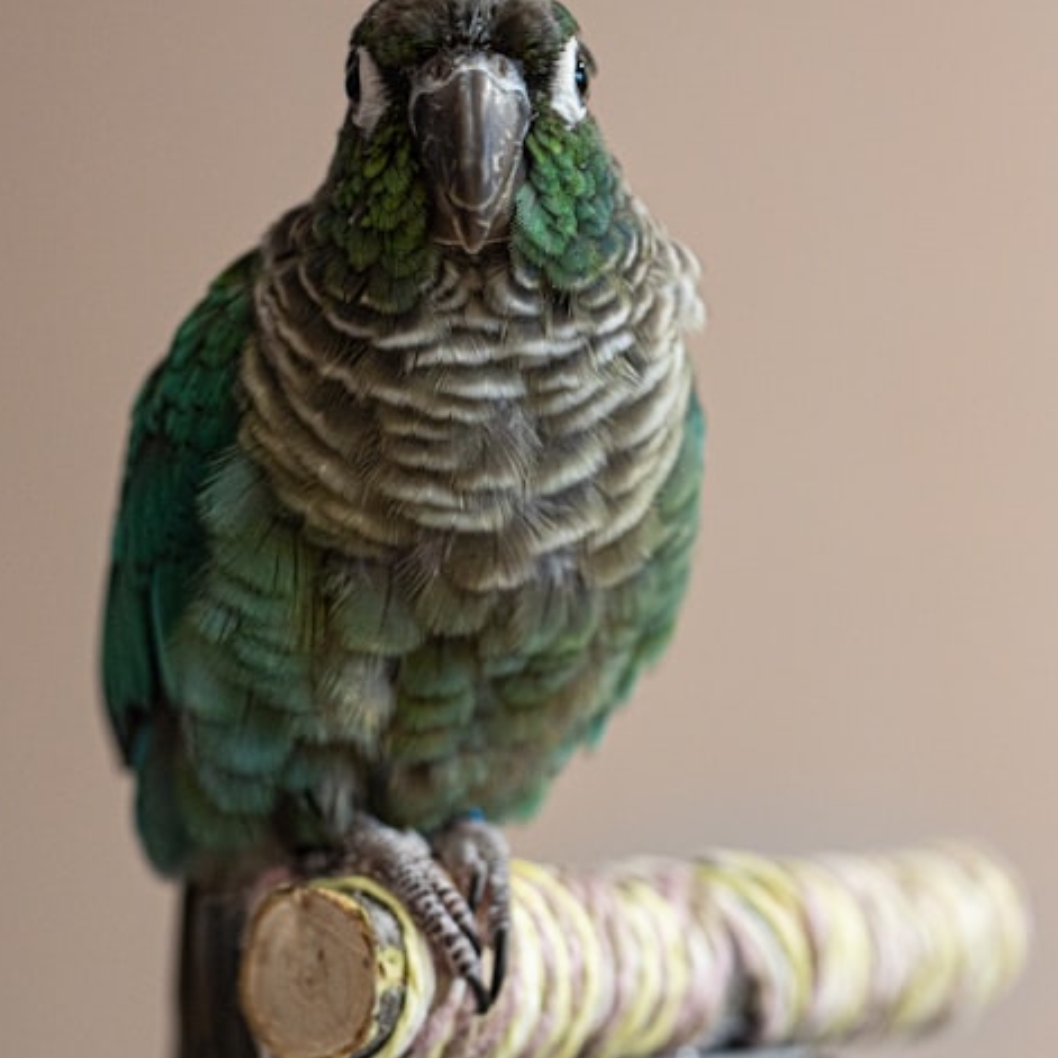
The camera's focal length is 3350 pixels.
Find the depth of point [306, 852]. (Unit: inches) Roughly is fine. 17 inches
Check whether the distance from the camera to point [5, 847] exceeds 10 inches. Yes
Is point [856, 25] or the rope wrapping on perch the nearer one? The rope wrapping on perch
Is distance camera to point [167, 746] smaller than 40 inches? Yes
